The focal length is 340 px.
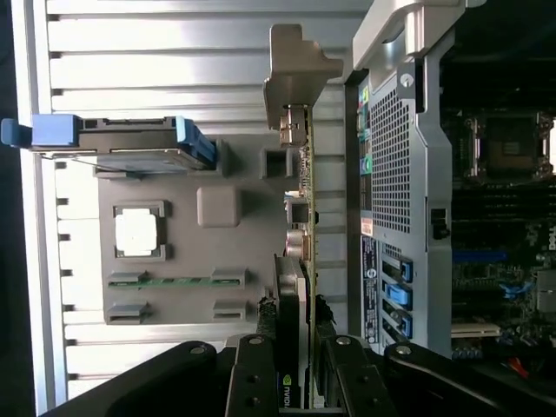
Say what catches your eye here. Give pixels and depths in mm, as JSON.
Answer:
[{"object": "gpu", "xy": [295, 261], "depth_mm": 148}, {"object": "holder", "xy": [187, 234], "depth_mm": 377}]

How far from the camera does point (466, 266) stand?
375 mm

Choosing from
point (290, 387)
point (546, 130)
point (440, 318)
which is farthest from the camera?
point (546, 130)

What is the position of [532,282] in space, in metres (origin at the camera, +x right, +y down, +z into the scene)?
(0.285, 0.078, 0.377)

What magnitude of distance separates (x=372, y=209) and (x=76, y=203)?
0.320 meters

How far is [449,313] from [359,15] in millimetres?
324

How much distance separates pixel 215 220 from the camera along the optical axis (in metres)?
0.239

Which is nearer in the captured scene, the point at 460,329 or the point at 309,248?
the point at 309,248

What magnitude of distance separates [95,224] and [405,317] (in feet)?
1.085

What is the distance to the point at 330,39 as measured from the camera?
37.7 cm

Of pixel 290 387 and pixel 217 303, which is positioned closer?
pixel 290 387

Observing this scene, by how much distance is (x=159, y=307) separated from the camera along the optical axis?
0.378m

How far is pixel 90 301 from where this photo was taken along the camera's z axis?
384mm

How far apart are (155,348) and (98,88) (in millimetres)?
299

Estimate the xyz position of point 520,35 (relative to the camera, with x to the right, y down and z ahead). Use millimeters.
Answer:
(219, -160, 305)

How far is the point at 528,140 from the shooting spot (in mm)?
368

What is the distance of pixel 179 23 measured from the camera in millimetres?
373

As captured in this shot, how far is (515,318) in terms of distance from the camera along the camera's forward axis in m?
0.379
